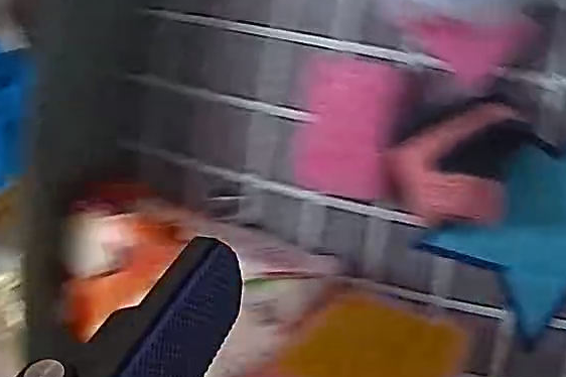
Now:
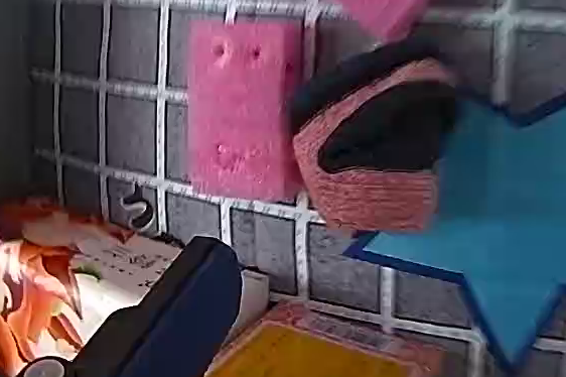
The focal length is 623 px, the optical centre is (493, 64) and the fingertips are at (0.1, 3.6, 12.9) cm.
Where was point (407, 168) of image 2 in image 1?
[489, 180]
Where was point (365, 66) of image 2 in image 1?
[455, 106]
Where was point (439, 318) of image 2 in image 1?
[479, 299]
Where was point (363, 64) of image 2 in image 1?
[460, 103]
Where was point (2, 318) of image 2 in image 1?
[94, 280]
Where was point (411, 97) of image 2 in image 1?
[497, 128]
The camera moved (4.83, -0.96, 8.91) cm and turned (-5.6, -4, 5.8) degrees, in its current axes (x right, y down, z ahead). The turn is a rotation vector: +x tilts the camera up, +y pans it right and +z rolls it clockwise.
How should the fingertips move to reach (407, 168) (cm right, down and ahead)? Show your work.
In image 1: (489, 180)
Lens distortion: small
With the camera's turn undone = (489, 180) rotated by (5.6, 4, -5.8) degrees = (541, 116)
Parallax in x = 541 − 407 = 134 px
Pixels from centre = 541 − 493 = 48 px
Depth = (focal length × move right − pixels from centre × move ahead) / parallax = (623 × 4.83 − 48 × 8.91) / 134 = (3009.09 − 427.68) / 134 = 2581.41 / 134 = 19.3 cm
Right of the camera = (x − centre x) × depth / focal length = (407 − 493) × 19.3 / 623 = -2.7 cm
Down from the camera = (y − centre y) × depth / focal length = (168 − 64) × 19.3 / 623 = 3.2 cm
Offset = (right, down, depth) − fingertips = (-2.7, 3.2, 19.3) − (0.1, 3.6, 12.9) = (-2.8, -0.4, 6.4) cm
Between the fingers? no
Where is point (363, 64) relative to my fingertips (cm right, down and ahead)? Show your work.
In image 1: (460, 103)
Lens distortion: small
With the camera's turn undone = (460, 103) rotated by (5.6, 4, -5.8) degrees = (505, 43)
Parallax in x = 505 − 363 = 142 px
Pixels from centre = 505 − 493 = 12 px
Depth = (focal length × move right − pixels from centre × move ahead) / parallax = (623 × 4.83 − 12 × 8.91) / 142 = (3009.09 − 106.92) / 142 = 2902.17 / 142 = 20.4 cm
Right of the camera = (x − centre x) × depth / focal length = (363 − 493) × 20.4 / 623 = -4.3 cm
Down from the camera = (y − centre y) × depth / focal length = (64 − 64) × 20.4 / 623 = 0.0 cm
Offset = (right, down, depth) − fingertips = (-4.3, 0.0, 20.4) − (0.1, 3.6, 12.9) = (-4.4, -3.6, 7.5) cm
Between the fingers? no
